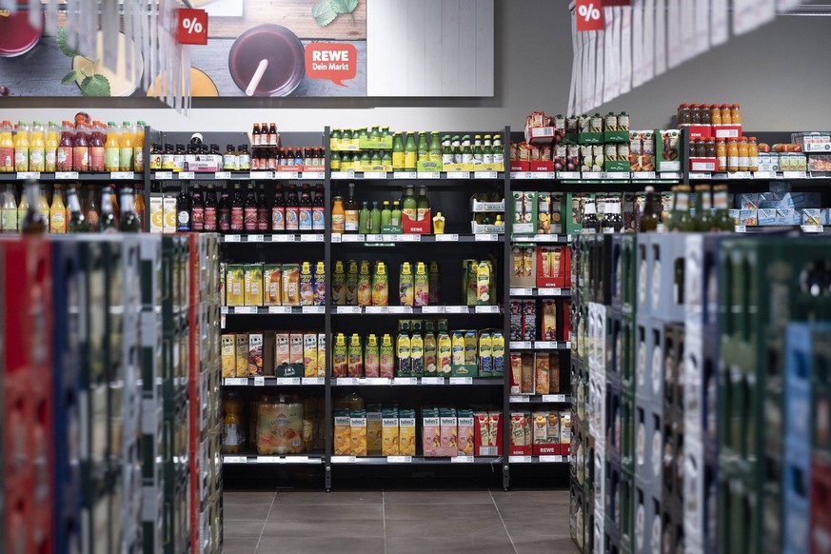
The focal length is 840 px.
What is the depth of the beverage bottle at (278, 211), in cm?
589.5
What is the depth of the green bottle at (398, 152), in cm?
593.0
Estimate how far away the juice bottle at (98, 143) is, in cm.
584.8
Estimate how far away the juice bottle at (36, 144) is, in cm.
582.0
